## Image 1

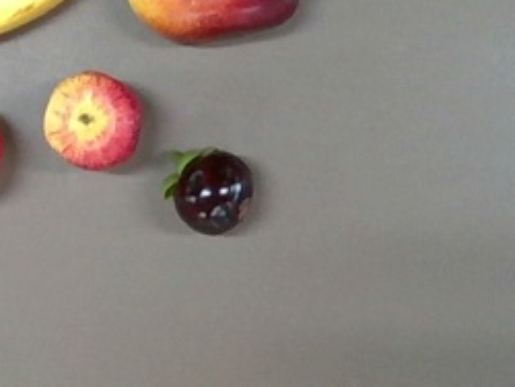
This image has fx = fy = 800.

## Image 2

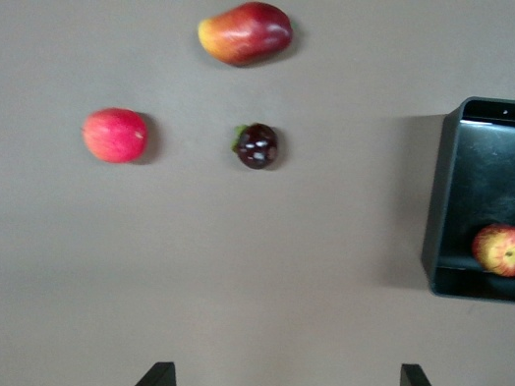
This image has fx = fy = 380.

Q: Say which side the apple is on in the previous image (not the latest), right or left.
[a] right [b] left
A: b
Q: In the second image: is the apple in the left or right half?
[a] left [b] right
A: b
